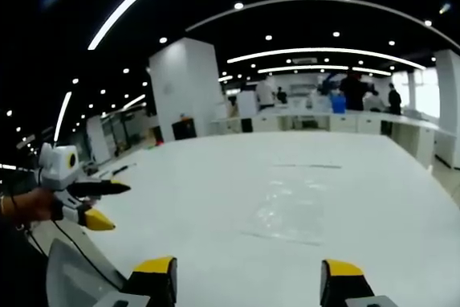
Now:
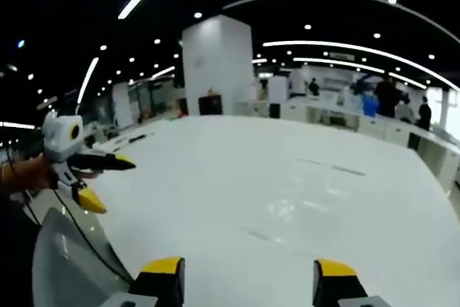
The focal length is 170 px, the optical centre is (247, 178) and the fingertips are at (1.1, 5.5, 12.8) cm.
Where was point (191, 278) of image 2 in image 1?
[184, 283]
